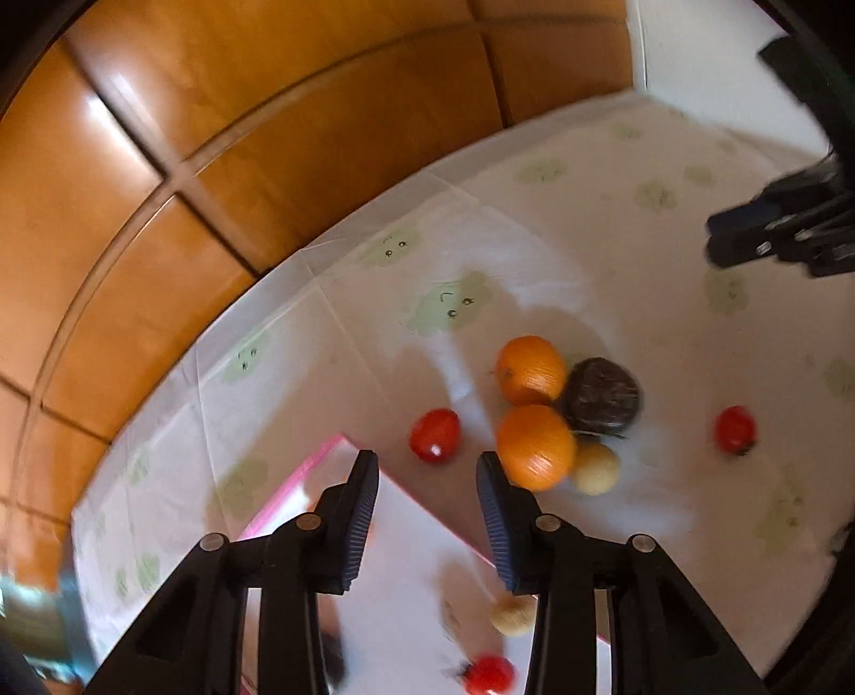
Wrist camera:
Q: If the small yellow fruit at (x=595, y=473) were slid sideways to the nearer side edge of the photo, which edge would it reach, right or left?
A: right
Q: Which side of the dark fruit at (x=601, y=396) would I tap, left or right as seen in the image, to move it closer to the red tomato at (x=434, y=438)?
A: right
